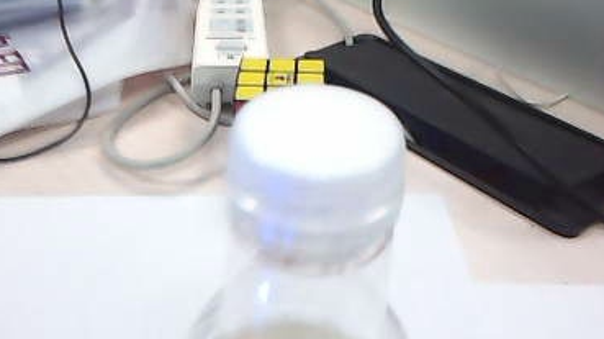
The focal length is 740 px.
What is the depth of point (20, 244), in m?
0.425
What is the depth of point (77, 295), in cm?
39.0
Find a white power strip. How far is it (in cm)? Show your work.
Pixel: (229, 13)
Edges: (194, 39), (265, 42)
Size in the image = √((265 − 194)² + (42 − 39)²) = 71 px
Actual size ≈ 5.4 cm
Depth = focal length × actual size ÷ size in the image = 740 × 5.4 ÷ 71 = 56.3 cm
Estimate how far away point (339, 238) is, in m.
0.157
